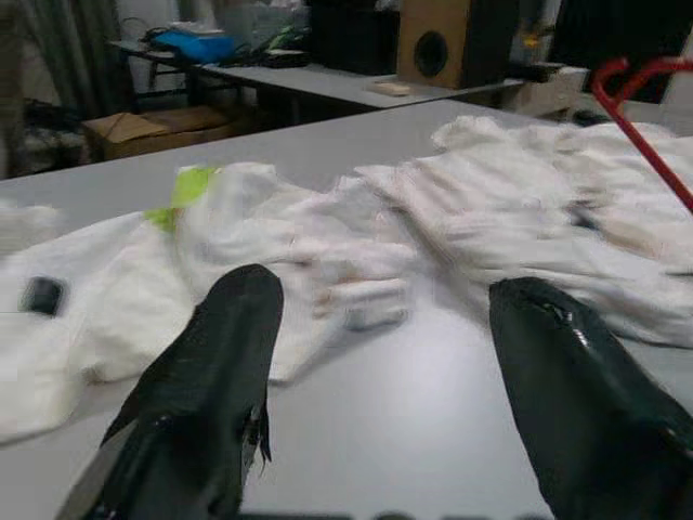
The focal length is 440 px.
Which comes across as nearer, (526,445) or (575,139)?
(526,445)

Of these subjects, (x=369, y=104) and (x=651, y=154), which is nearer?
(x=651, y=154)

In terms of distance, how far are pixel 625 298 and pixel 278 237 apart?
254 millimetres

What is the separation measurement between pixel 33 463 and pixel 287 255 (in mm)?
189

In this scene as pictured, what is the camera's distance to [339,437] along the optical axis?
0.775 feet

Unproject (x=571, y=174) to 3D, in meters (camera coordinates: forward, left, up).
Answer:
(0.533, -0.272, 0.113)

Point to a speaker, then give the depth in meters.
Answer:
(439, 41), 1.131 meters

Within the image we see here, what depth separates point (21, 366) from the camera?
262mm

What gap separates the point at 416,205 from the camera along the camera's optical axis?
464mm

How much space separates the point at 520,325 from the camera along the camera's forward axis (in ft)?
0.280

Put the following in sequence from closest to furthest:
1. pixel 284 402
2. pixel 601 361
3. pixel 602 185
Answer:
1. pixel 601 361
2. pixel 284 402
3. pixel 602 185

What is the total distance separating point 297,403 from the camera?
10.01 inches

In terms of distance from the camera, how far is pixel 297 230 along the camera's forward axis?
35.0 cm

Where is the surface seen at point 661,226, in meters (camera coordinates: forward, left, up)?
(0.469, -0.337, 0.044)

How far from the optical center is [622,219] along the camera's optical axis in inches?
18.28

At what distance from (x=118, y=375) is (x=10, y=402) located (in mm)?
53

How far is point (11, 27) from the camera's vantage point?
938 mm
